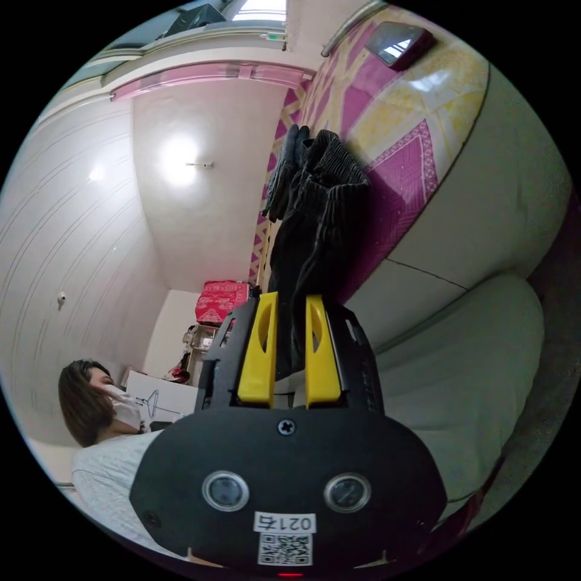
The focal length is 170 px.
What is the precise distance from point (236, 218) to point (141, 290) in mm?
2205

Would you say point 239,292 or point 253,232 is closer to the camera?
point 253,232

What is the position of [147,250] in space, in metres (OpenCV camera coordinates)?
(-2.566, -0.809, 2.349)

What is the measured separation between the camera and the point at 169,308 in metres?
3.219

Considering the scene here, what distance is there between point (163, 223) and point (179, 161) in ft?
3.624

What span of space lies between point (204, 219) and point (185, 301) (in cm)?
204.6

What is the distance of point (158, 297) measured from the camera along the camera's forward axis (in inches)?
117.43

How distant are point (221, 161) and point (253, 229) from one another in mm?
1065

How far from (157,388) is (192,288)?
2249mm

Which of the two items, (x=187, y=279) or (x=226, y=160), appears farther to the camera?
(x=187, y=279)

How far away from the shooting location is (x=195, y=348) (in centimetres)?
286.7

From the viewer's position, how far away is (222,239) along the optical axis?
2.530 m

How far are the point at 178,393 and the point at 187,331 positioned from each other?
126.6 cm

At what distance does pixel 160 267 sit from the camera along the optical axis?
2.886m

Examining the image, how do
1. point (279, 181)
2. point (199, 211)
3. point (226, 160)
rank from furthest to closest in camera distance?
point (199, 211)
point (226, 160)
point (279, 181)

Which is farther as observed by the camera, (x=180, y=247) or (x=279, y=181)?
(x=180, y=247)

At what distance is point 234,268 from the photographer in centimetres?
308.2

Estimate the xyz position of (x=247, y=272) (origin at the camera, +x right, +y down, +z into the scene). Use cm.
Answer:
(-83.3, -43.7, 317.8)

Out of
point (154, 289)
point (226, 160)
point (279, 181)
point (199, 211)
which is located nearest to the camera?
point (279, 181)

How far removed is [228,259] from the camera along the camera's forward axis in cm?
288.0

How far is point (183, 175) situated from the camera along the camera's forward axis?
5.259 feet

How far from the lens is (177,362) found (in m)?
2.747

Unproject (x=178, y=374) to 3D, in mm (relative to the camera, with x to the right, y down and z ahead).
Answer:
(-1924, 1342, 2364)
